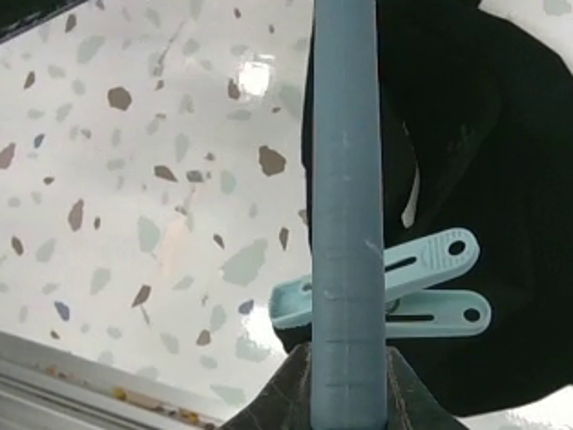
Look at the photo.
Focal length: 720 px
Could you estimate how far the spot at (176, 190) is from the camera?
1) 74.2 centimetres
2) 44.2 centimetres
2
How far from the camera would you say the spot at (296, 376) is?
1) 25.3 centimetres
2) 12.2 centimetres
2
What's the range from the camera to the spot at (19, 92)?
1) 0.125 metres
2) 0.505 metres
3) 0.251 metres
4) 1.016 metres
2
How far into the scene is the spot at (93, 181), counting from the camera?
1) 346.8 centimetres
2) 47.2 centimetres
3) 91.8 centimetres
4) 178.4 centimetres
2
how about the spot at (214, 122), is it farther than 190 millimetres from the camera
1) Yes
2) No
1
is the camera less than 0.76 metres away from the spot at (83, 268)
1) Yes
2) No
1
